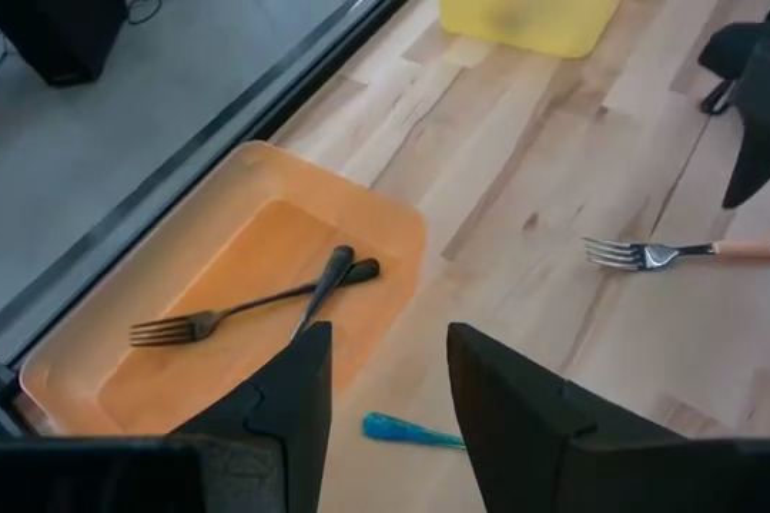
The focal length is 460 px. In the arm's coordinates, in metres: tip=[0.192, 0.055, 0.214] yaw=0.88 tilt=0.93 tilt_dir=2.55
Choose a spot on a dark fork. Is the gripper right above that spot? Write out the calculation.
Dark fork: pixel (178, 329)
Spot straight below the gripper: (415, 481)
Error right in the picture ≈ -0.186 m
Error up in the picture ≈ 0.119 m
Picture right, in the arm's axes = (cos(yaw), sin(yaw)) = (cos(0.88), sin(0.88)) = (0.637, 0.771)
Picture up, in the arm's axes = (-sin(yaw), cos(yaw)) = (-0.771, 0.637)
Move = error right * picture right + error up * picture up = -0.186 * (0.637, 0.771) + 0.119 * (-0.771, 0.637) = (-0.210, -0.068) m
Goal = tip + move = (0.192, 0.055) + (-0.210, -0.068) = (-0.018, -0.013) m
Distance to move = sqrt((-0.210)^2 + (-0.068)^2) = 0.221 m
Lined up (within 0.02 m)? 0.221 >= 0.02, so no
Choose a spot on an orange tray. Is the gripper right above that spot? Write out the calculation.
Orange tray: pixel (241, 242)
Spot straight below the gripper: (415, 481)
Error right in the picture ≈ -0.143 m
Error up in the picture ≈ 0.205 m
Picture right, in the arm's axes = (cos(yaw), sin(yaw)) = (cos(0.88), sin(0.88)) = (0.637, 0.771)
Picture up, in the arm's axes = (-sin(yaw), cos(yaw)) = (-0.771, 0.637)
Move = error right * picture right + error up * picture up = -0.143 * (0.637, 0.771) + 0.205 * (-0.771, 0.637) = (-0.249, 0.020) m
Goal = tip + move = (0.192, 0.055) + (-0.249, 0.020) = (-0.057, 0.075) m
Distance to move = sqrt((-0.249)^2 + 0.020^2) = 0.250 m
Lined up (within 0.02 m)? 0.250 >= 0.02, so no
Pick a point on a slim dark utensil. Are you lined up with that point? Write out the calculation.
Slim dark utensil: pixel (342, 254)
Spot straight below the gripper: (415, 481)
Error right in the picture ≈ -0.047 m
Error up in the picture ≈ 0.175 m
Picture right, in the arm's axes = (cos(yaw), sin(yaw)) = (cos(0.88), sin(0.88)) = (0.637, 0.771)
Picture up, in the arm's axes = (-sin(yaw), cos(yaw)) = (-0.771, 0.637)
Move = error right * picture right + error up * picture up = -0.047 * (0.637, 0.771) + 0.175 * (-0.771, 0.637) = (-0.165, 0.075) m
Goal = tip + move = (0.192, 0.055) + (-0.165, 0.075) = (0.027, 0.130) m
Distance to move = sqrt((-0.165)^2 + 0.075^2) = 0.181 m
Lined up (within 0.02 m)? 0.181 >= 0.02, so no
